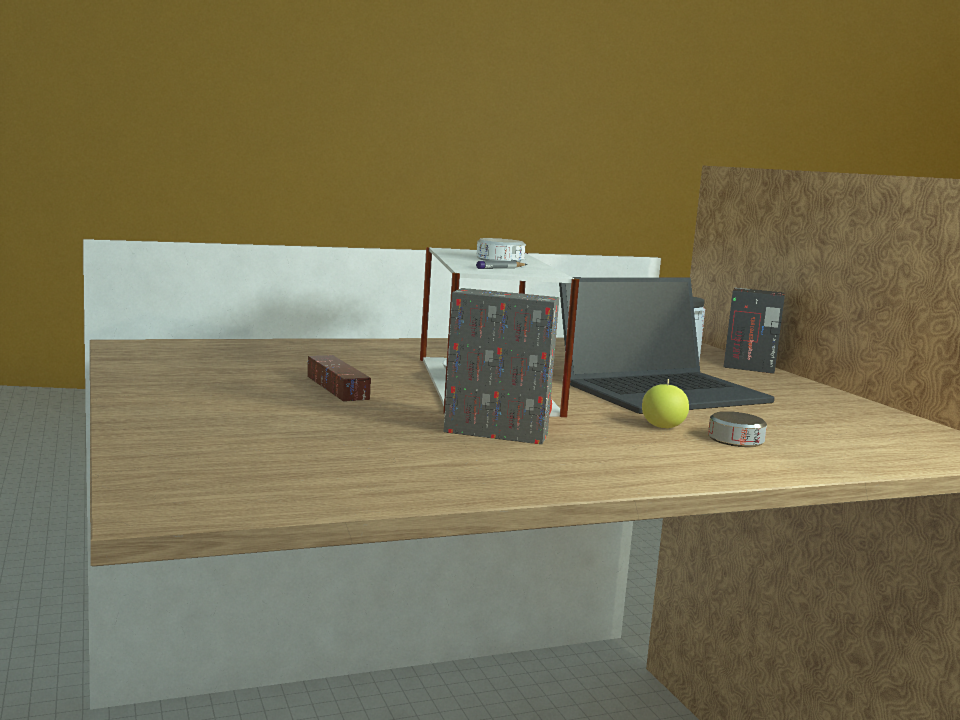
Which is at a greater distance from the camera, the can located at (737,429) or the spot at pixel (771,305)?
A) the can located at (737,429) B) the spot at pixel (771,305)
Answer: B) the spot at pixel (771,305)
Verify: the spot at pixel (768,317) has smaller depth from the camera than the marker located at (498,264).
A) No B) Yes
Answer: A) No
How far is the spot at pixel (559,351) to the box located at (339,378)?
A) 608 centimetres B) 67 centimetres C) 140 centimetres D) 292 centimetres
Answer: B) 67 centimetres
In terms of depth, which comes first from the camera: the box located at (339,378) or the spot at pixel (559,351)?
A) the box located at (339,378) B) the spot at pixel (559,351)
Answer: A) the box located at (339,378)
